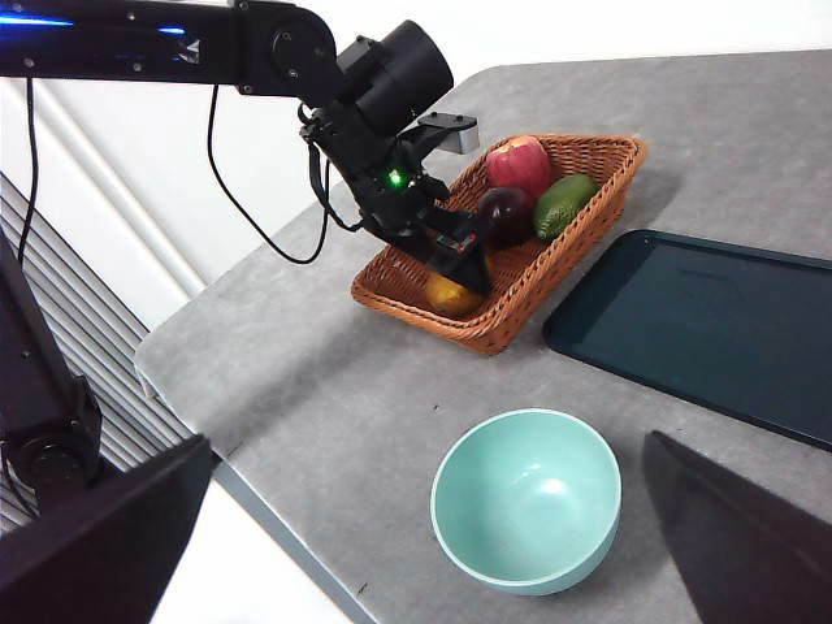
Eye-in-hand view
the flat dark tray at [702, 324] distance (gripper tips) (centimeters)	40.8
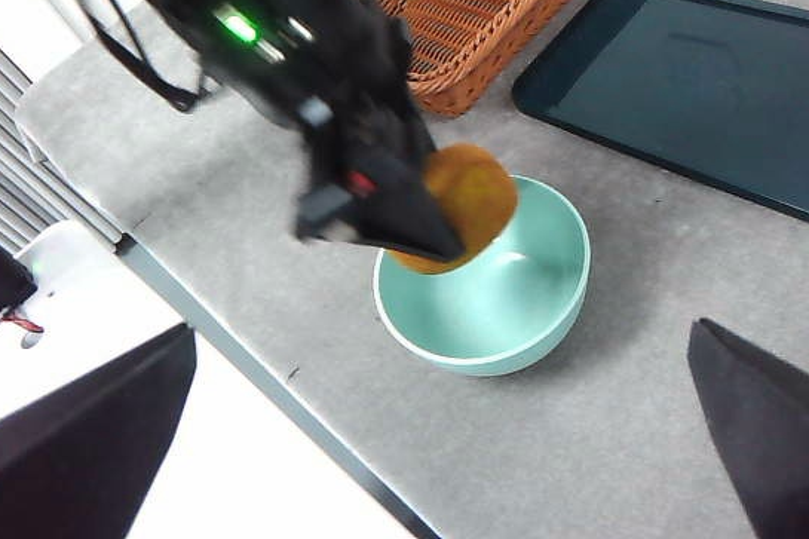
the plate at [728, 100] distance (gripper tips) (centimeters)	38.4
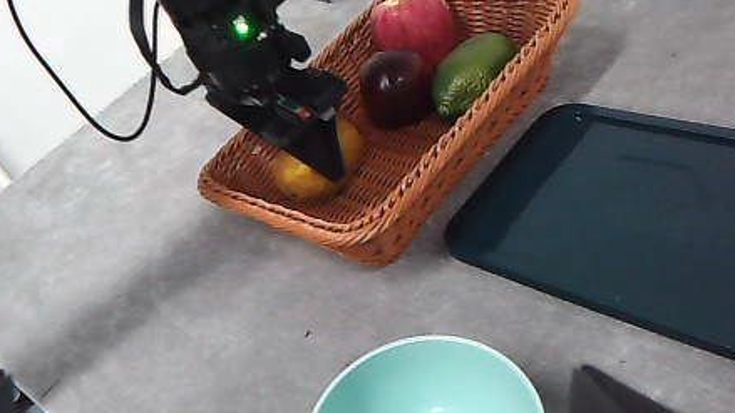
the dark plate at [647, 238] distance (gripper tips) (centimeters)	40.1
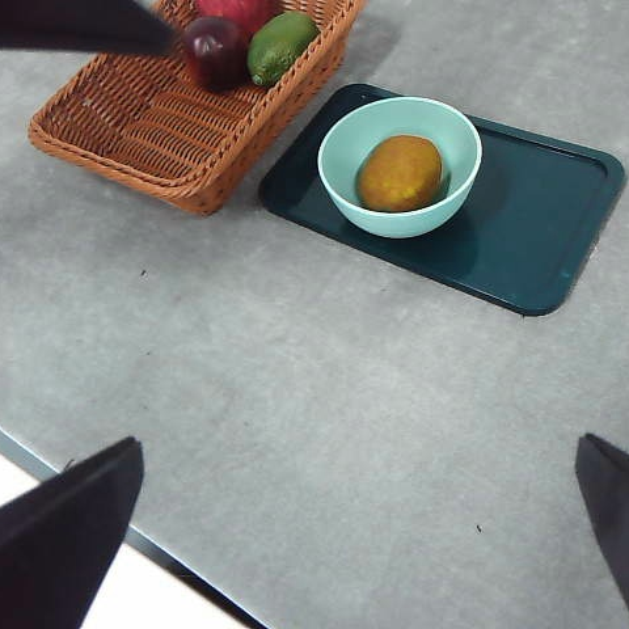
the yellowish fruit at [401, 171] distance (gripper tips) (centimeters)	34.7
